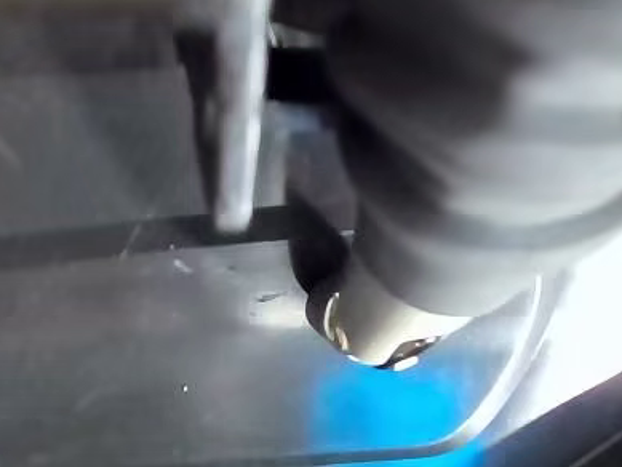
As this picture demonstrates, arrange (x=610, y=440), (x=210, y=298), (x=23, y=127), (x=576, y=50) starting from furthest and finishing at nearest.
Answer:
(x=610, y=440) → (x=23, y=127) → (x=210, y=298) → (x=576, y=50)

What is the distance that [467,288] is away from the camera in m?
0.10

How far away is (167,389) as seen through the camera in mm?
97

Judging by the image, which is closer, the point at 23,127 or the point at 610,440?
the point at 23,127

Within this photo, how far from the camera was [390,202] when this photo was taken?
0.321 ft

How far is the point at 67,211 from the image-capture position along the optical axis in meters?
0.14

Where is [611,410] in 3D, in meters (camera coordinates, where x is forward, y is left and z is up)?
(0.133, -0.084, -0.049)

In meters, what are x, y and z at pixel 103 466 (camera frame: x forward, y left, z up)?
(0.118, 0.055, -0.061)

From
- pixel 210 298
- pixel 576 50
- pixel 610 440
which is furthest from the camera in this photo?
pixel 610 440

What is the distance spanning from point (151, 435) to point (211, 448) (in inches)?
0.75

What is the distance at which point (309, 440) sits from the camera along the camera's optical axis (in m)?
0.11

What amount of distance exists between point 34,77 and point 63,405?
0.08 metres

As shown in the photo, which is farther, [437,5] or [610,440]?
[610,440]

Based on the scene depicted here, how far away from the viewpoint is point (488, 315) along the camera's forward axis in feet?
0.42

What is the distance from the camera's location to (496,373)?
0.14m

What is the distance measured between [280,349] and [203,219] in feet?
0.10

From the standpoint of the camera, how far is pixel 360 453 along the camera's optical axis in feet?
0.40

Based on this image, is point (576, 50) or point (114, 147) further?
point (114, 147)

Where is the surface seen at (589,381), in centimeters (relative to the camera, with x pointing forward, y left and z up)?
(13.2, -7.6, -4.1)

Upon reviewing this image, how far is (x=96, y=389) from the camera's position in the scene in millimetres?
93

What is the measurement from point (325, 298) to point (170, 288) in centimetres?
2.8

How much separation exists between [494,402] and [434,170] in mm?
95

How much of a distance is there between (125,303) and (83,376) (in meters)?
0.02
